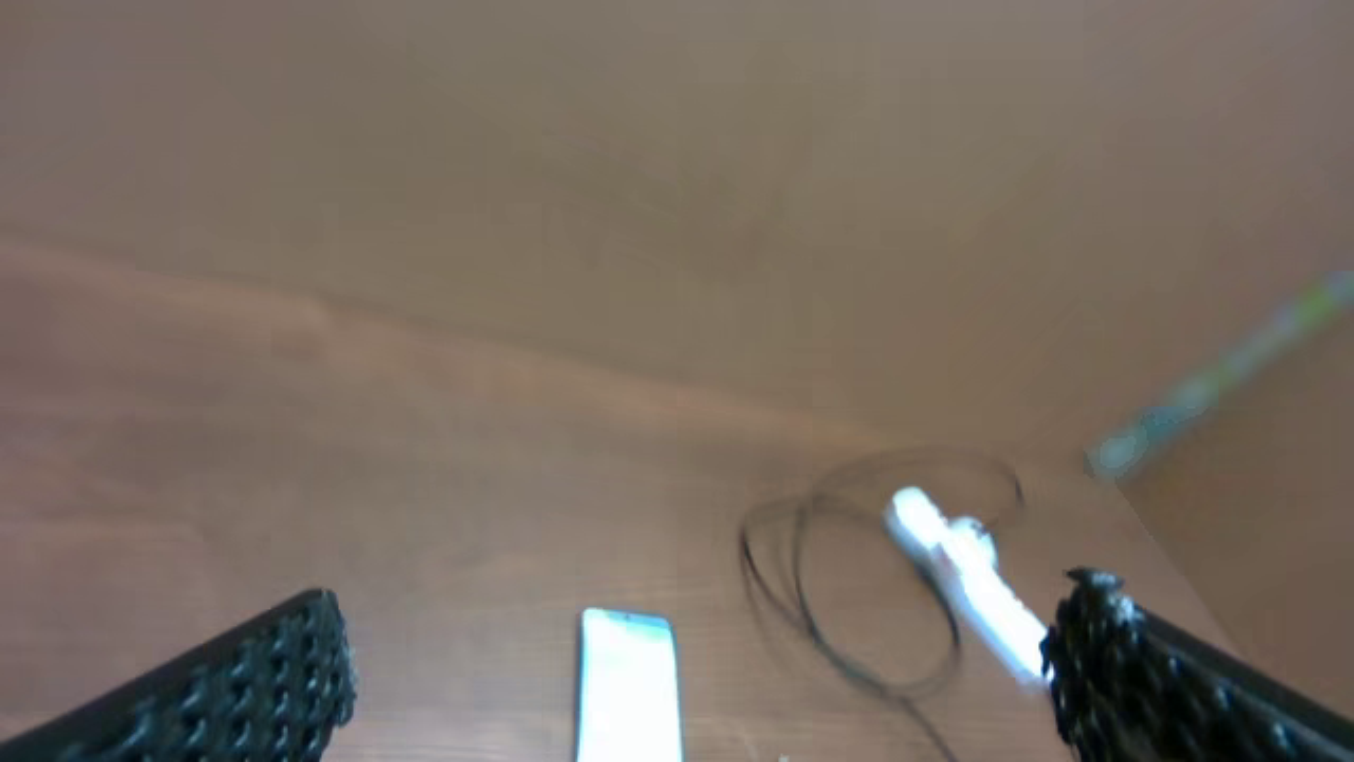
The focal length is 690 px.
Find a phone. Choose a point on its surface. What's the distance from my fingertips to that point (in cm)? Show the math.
Where the fingertips would meet: pixel (671, 625), depth ≈ 9.5 cm
Phone: pixel (627, 669), depth ≈ 50.7 cm
Forward = object depth − fingertip depth = 50.7 − 9.5 = 41.2 cm
Right of the fingertips ≈ -3.7 cm
Down from the fingertips ≈ 17.9 cm
Total distance = √(forward² + right² + down²) = √(41.2² + (-3.7)² + 17.9²) = 45.1 cm
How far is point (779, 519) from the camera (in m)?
0.696
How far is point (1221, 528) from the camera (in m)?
0.928
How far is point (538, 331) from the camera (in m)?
0.710
